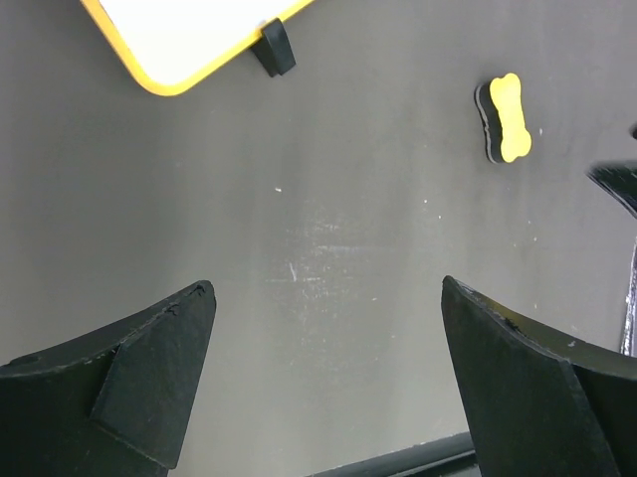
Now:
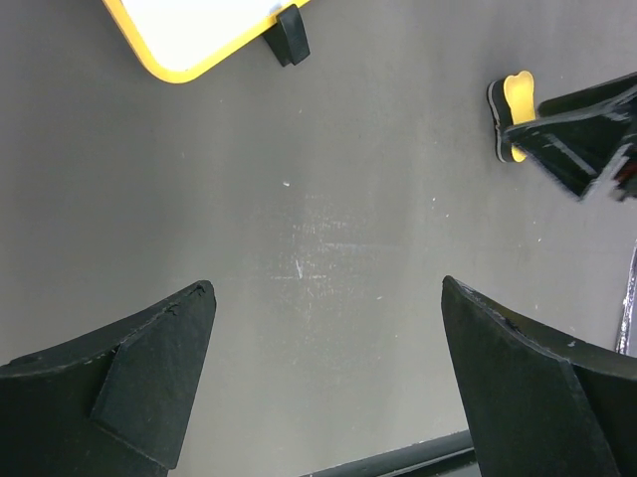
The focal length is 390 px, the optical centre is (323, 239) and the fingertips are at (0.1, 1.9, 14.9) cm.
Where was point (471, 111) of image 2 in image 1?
[459, 114]
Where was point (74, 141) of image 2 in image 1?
[70, 152]
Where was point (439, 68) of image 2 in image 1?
[425, 73]
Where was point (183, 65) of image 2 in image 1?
[174, 78]
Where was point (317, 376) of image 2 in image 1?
[314, 377]
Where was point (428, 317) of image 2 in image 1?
[427, 317]
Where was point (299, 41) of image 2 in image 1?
[284, 53]
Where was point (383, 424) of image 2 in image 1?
[384, 426]
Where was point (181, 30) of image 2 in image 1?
[170, 46]
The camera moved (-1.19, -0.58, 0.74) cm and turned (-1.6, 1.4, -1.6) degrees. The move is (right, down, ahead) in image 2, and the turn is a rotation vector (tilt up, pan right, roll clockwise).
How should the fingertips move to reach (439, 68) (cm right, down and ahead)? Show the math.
Match in image 1: (425, 73)
Lens distortion: small
With the camera's turn undone = (425, 73) rotated by (1.6, -1.4, 1.6) degrees = (421, 64)
Disparity in x = 421 − 439 = -18 px
Pixels from centre = 421 − 323 = 98 px
Depth = (focal length × move right − pixels from centre × move ahead) ÷ disparity = (390 × (-1.19) − 98 × 0.74) ÷ (-18) = (-464.1 − 72.52) ÷ (-18) = -536.62 ÷ (-18) = 29.8 cm
Right of the camera = (x − centre x) × depth ÷ focal length = (439 − 323) × 29.8 ÷ 390 = 8.9 cm
Down from the camera = (y − centre y) × depth ÷ focal length = (68 − 239) × 29.8 ÷ 390 = -13.1 cm
Offset = (right, down, depth) − fingertips = (8.9, -13.1, 29.8) − (0.1, 1.9, 14.9) = (8.8, -15.0, 14.9) cm
Would the fingertips close on that exact spot? no
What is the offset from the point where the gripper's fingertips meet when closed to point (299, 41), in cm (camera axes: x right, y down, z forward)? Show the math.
Match in image 1: (284, 53)
Lens distortion: small
With the camera's turn undone = (284, 53) rotated by (1.6, -1.4, 1.6) degrees = (279, 38)
Disparity in x = 279 − 299 = -20 px
Pixels from centre = 279 − 323 = -44 px
Depth = (focal length × move right − pixels from centre × move ahead) ÷ disparity = (390 × (-1.19) − (-44) × 0.74) ÷ (-20) = (-464.1 − (-32.56)) ÷ (-20) = -431.54 ÷ (-20) = 21.6 cm
Right of the camera ≈ -1.4 cm
Down from the camera ≈ -11.1 cm
Offset = (right, down, depth) − fingertips = (-1.4, -11.1, 21.6) − (0.1, 1.9, 14.9) = (-1.5, -13.0, 6.7) cm
Would the fingertips close on that exact spot? no
